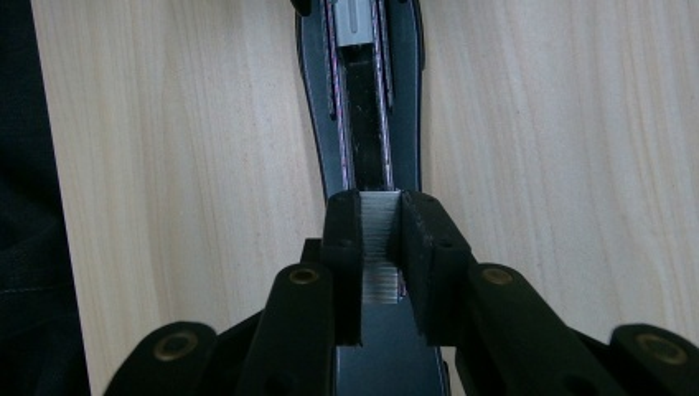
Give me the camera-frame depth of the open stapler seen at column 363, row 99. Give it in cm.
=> around 12.8 cm
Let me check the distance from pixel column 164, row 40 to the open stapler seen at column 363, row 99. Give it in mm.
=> around 110 mm
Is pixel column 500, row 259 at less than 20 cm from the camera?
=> yes
